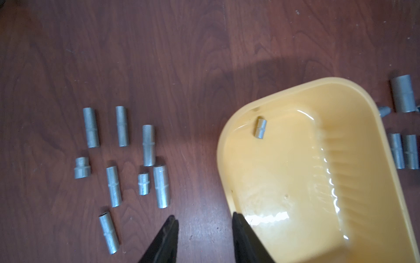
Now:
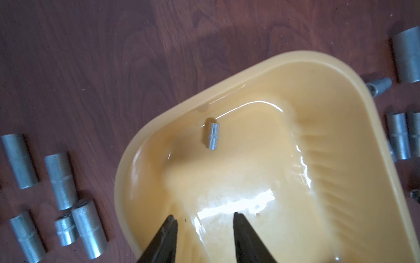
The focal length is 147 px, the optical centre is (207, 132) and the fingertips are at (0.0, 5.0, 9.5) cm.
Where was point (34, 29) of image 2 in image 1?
[149, 39]
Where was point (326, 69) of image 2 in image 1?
[352, 90]
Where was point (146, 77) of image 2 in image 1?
[217, 82]
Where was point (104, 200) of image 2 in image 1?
[172, 166]
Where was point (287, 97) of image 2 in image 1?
[316, 109]
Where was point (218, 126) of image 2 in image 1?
[266, 122]
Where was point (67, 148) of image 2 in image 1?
[154, 123]
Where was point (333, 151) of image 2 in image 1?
[349, 150]
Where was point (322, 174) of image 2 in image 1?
[339, 169]
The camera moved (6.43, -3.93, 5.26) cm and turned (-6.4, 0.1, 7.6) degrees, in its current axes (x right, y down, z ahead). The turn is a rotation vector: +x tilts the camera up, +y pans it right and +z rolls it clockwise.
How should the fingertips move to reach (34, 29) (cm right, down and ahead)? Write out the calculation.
Match in image 1: (149, 39)
Lens distortion: small
With the camera's turn undone = (149, 39) rotated by (6.4, -0.1, -7.6) degrees = (130, 24)
Shift in x = 130 − 34 = 96 px
Pixels from centre = 130 − 207 = -77 px
Depth = (focal length × move right − pixels from centre × move ahead) / shift = (147 × 6.43 − (-77) × 5.26) / 96 = (945.21 − (-405.02)) / 96 = 1350.23 / 96 = 14.1 cm
Right of the camera ≈ -16.7 cm
Down from the camera ≈ -9.3 cm
Offset = (right, down, depth) − fingertips = (-16.7, -9.3, 14.1) − (0.0, 5.0, 9.5) = (-16.7, -14.3, 4.6) cm
Between the fingers? no
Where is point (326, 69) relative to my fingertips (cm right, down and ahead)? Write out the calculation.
Match in image 1: (352, 90)
Lens distortion: small
With the camera's turn undone = (352, 90) rotated by (6.4, -0.1, -7.6) degrees = (350, 52)
Shift in x = 350 − 326 = 24 px
Pixels from centre = 350 − 207 = 143 px
Depth = (focal length × move right − pixels from centre × move ahead) / shift = (147 × 6.43 − 143 × 5.26) / 24 = (945.21 − 752.18) / 24 = 193.03 / 24 = 8.0 cm
Right of the camera = (x − centre x) × depth / focal length = (326 − 207) × 8.0 / 147 = 6.5 cm
Down from the camera = (y − centre y) × depth / focal length = (69 − 132) × 8.0 / 147 = -3.4 cm
Offset = (right, down, depth) − fingertips = (6.5, -3.4, 8.0) − (0.0, 5.0, 9.5) = (6.5, -8.4, -1.5) cm
Between the fingers? no
